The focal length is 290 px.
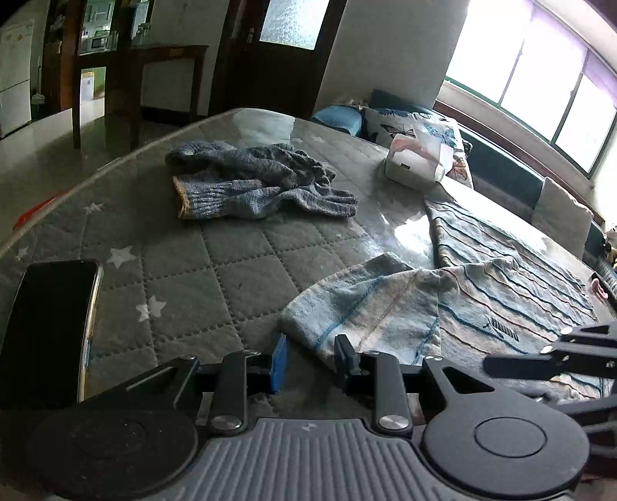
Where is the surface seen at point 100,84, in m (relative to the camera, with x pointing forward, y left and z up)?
(2.352, 2.750, 2.406)

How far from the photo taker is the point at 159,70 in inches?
70.53

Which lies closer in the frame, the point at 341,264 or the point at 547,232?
the point at 341,264

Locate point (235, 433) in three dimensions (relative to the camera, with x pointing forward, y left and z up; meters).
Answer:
(0.056, 0.017, -0.037)

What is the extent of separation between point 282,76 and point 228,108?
21.41 inches

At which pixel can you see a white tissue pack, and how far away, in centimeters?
[417,160], 40.9 centimeters

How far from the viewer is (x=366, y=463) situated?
0.045 meters

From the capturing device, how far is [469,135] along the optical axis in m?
1.545

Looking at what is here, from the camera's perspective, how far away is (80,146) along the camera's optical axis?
1.684m

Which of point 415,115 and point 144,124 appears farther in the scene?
point 144,124

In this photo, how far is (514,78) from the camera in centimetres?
171.5

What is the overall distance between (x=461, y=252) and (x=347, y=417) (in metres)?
0.261

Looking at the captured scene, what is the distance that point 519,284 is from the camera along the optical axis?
32.2 centimetres

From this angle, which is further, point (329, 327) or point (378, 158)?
point (378, 158)

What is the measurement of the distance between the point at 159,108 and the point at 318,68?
1483 mm

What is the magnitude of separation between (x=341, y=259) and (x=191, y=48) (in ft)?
7.702

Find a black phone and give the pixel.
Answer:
(50,328)

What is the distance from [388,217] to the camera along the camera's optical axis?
34.0 cm

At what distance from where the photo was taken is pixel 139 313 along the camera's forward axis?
16.5 cm
